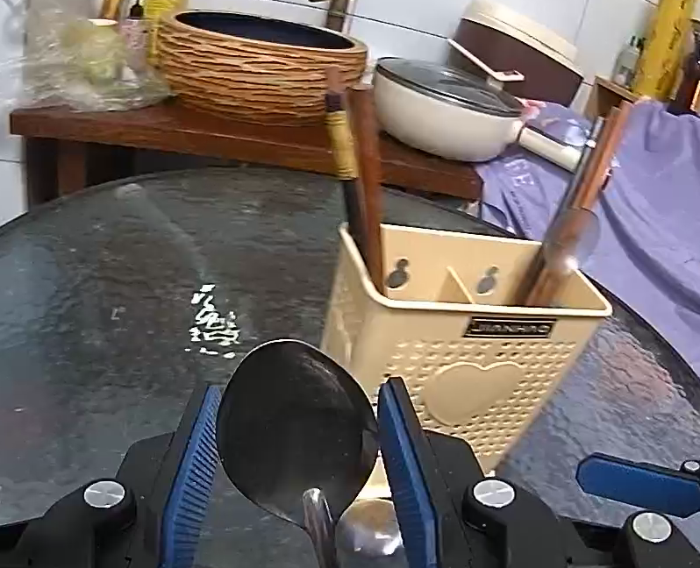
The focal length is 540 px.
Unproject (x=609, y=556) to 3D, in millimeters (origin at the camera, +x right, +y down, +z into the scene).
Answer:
(43, 44, 72)

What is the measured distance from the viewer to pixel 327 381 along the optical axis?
12.1 centimetres

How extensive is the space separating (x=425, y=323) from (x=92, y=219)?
16.24 inches

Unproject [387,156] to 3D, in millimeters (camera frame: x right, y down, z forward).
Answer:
(63, -210, 873)

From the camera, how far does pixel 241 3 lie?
1.078 m

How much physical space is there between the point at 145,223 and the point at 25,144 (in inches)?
18.61

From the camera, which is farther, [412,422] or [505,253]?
[505,253]

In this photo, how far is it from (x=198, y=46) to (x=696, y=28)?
1184 mm

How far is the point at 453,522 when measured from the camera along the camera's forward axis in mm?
78

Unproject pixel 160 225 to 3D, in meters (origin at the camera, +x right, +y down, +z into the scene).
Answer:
(-0.196, -0.060, 0.531)

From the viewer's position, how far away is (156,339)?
39.5 centimetres

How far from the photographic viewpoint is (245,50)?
2.452ft

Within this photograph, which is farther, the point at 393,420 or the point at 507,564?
the point at 393,420

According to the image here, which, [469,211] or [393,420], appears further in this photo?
[469,211]

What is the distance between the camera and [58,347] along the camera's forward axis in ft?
1.164

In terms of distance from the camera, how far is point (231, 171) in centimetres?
68.4

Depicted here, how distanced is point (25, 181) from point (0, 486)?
29.73 inches

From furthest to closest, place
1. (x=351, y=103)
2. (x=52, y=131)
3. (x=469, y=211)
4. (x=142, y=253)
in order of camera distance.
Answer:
(x=469, y=211), (x=52, y=131), (x=142, y=253), (x=351, y=103)

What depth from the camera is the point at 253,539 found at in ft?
0.918

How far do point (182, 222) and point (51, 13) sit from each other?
19.66 inches

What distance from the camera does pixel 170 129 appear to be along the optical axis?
30.17 inches

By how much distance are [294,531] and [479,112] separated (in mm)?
737

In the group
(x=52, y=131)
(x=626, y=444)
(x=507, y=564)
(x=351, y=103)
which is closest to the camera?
(x=507, y=564)
